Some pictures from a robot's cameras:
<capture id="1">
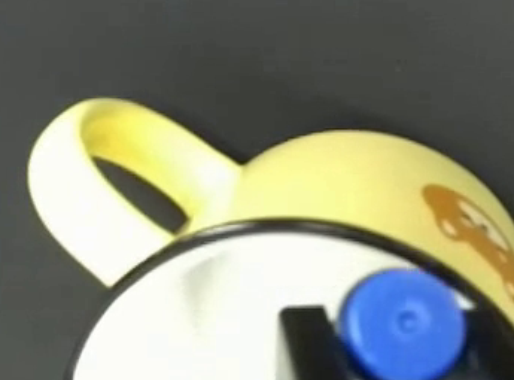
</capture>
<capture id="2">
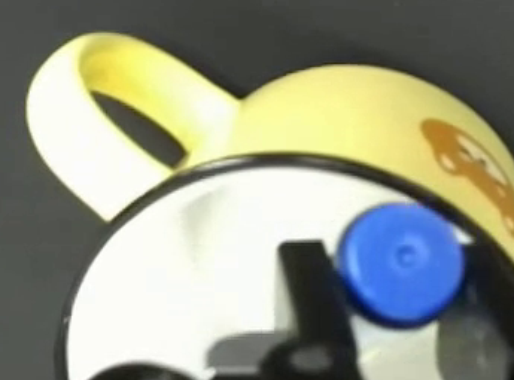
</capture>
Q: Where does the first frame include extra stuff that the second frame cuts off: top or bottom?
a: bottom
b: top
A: b
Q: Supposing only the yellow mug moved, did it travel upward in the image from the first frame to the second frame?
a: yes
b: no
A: a
